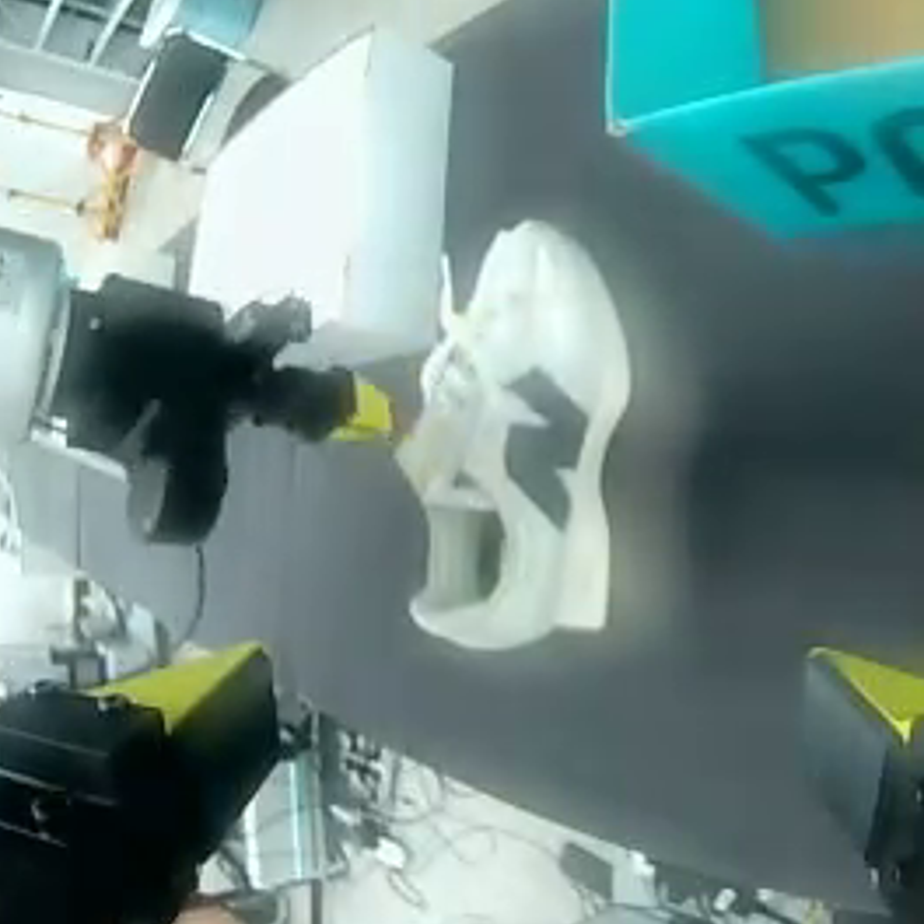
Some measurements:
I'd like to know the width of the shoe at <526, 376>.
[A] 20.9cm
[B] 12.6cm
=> B
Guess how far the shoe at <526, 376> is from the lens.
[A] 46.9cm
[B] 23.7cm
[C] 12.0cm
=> A
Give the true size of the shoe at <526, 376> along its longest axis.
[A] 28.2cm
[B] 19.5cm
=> A
